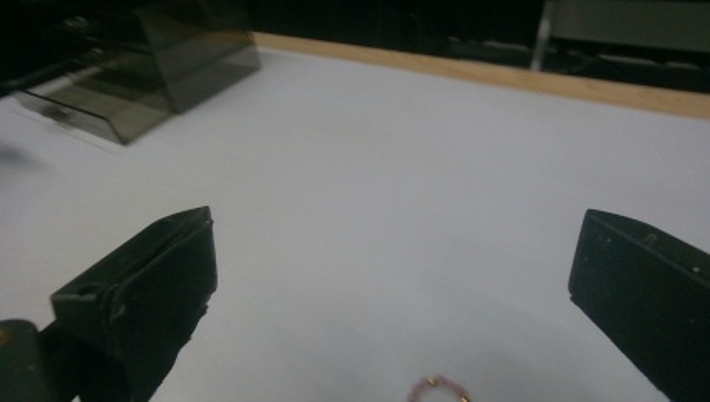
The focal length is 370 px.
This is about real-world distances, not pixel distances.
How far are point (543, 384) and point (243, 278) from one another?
0.548 ft

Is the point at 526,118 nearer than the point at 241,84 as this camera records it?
Yes

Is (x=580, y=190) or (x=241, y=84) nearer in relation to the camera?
(x=580, y=190)

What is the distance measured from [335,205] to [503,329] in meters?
0.135

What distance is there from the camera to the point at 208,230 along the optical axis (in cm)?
8.3

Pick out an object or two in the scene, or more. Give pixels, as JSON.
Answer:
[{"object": "small ring", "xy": [437, 387]}]

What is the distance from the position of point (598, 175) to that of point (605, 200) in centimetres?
2.7

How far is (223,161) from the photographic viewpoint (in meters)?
0.320

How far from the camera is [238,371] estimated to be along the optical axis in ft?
0.589

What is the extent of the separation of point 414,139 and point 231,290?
7.56 inches

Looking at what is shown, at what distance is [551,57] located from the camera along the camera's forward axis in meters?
1.414

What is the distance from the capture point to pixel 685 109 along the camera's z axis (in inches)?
12.88

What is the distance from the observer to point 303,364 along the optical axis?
179 mm

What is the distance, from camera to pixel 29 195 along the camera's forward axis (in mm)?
310

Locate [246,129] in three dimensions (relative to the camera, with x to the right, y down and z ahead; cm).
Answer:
(-10.6, -7.0, 35.8)

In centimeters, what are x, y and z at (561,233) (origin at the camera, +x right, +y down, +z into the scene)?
(12.8, 2.0, 22.3)

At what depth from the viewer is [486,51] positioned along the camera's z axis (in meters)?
1.806
